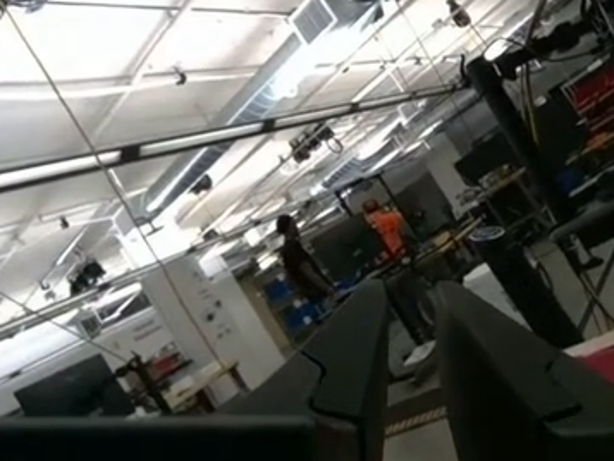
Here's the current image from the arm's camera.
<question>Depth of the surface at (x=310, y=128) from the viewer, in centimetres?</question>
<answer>544.3cm from the camera.</answer>
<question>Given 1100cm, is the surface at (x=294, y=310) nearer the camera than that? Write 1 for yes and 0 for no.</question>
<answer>1</answer>
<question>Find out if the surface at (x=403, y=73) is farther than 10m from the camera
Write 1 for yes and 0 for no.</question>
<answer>0</answer>
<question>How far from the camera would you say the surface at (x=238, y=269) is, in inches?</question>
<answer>220.2in or so.</answer>
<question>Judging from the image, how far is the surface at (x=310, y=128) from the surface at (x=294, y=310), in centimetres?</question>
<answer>About 177.9cm apart.</answer>
